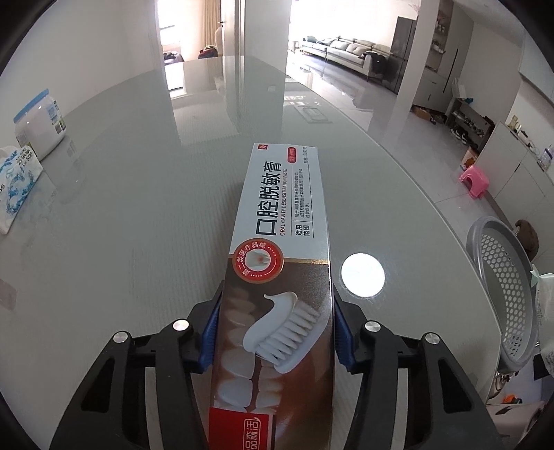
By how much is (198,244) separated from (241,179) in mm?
75

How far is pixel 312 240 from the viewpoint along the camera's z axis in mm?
110

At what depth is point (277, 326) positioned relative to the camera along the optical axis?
8.3 cm

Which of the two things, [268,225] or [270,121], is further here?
[270,121]

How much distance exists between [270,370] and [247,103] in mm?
354

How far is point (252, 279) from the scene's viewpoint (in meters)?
0.10

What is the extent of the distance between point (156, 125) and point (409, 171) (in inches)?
71.82

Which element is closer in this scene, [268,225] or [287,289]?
[287,289]

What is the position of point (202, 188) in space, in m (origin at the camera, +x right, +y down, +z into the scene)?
(-0.067, -0.033, 0.183)

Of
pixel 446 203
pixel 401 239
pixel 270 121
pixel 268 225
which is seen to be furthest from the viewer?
pixel 446 203

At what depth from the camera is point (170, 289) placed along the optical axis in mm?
127

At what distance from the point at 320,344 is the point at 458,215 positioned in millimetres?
1868

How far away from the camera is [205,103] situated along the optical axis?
0.31 metres

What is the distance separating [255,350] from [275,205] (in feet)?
0.26

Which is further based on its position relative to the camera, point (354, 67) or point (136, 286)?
point (354, 67)

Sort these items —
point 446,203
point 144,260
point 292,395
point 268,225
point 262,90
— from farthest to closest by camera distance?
point 446,203 > point 262,90 > point 144,260 > point 268,225 > point 292,395

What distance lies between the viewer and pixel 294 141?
0.24m

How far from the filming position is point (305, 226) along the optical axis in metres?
0.12

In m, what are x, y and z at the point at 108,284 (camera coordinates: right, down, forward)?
(-0.131, 0.045, 0.122)

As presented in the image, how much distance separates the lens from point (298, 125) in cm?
26.3

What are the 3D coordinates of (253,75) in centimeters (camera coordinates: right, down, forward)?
(-5.7, -37.1, 42.9)

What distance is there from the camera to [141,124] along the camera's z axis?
0.890ft

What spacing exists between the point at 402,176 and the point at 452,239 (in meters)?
0.09
